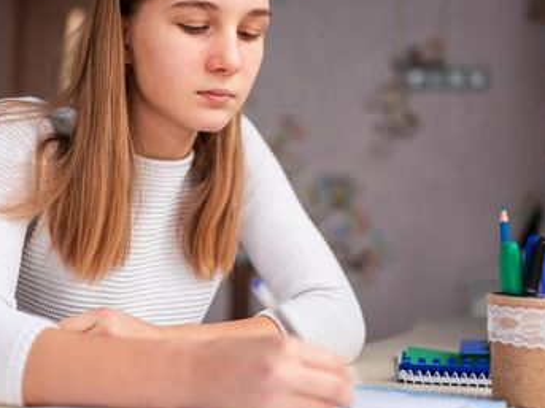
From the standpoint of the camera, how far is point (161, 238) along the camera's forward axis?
40.4 inches

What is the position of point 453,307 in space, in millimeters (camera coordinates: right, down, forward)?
(621, 354, 3113)

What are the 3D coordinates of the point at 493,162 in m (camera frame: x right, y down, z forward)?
(0.76, -0.14, 3.12)

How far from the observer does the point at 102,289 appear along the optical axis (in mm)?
964

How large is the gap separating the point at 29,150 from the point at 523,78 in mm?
2506

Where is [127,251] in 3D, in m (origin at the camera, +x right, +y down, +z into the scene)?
(-0.16, 0.05, 0.97)

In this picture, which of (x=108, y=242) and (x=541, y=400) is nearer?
(x=541, y=400)

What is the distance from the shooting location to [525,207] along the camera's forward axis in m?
3.07

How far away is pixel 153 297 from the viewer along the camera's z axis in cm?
100

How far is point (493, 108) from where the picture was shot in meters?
3.13

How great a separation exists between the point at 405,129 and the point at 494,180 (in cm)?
35

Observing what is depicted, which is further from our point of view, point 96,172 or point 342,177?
point 342,177

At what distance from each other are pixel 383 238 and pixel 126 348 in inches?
103

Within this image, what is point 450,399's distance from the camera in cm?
70

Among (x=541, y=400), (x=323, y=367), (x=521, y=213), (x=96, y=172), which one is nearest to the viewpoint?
(x=323, y=367)

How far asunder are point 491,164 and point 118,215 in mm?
2385

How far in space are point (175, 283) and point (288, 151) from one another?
224 centimetres

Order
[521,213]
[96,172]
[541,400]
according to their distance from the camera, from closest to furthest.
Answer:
[541,400] → [96,172] → [521,213]

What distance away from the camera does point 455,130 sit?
3157mm

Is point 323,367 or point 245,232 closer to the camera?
point 323,367

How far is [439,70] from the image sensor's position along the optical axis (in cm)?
317

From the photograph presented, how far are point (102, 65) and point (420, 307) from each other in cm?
237

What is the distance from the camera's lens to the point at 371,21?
3226 mm
